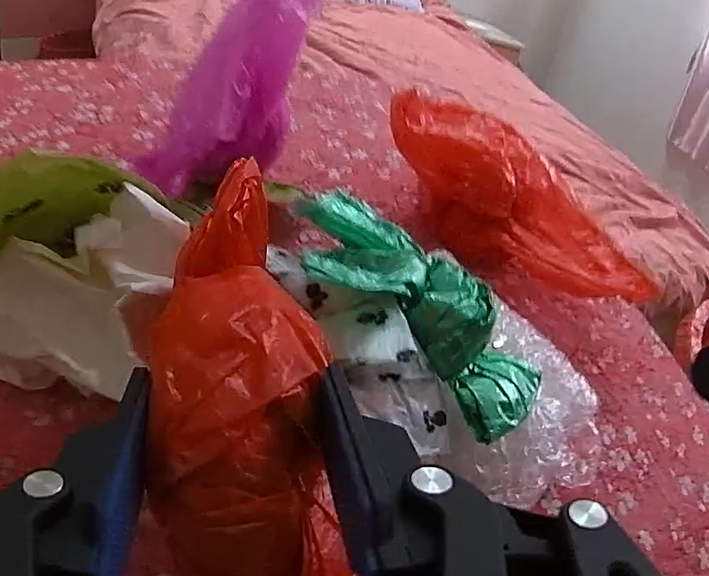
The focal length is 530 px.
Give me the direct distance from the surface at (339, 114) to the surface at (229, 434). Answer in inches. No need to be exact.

I'd say 14 inches.

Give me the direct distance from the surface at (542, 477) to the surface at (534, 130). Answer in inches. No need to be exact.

I'd say 52 inches.

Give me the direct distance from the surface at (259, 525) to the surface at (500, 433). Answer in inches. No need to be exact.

I'd say 4 inches.

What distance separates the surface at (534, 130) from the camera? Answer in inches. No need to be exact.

Close to 53 inches.

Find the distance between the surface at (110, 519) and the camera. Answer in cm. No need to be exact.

7 centimeters, roughly.

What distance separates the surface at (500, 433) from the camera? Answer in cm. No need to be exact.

Somewhere near 17 centimeters.

